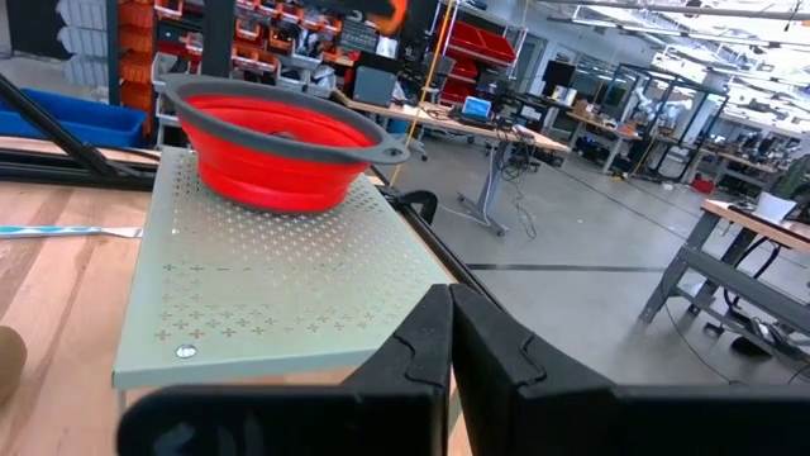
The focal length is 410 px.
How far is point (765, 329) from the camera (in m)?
2.612
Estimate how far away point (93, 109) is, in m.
2.076
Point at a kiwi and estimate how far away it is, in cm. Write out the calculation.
Position in the image: (13, 346)
Edge pixels: (13, 329), (13, 392)
Span in the image = 392 - 329 = 63 px
Actual span: about 4.7 cm
Depth = focal length * actual span / span in the image = 410 * 4.7 / 63 = 30.6 cm
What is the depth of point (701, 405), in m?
0.033
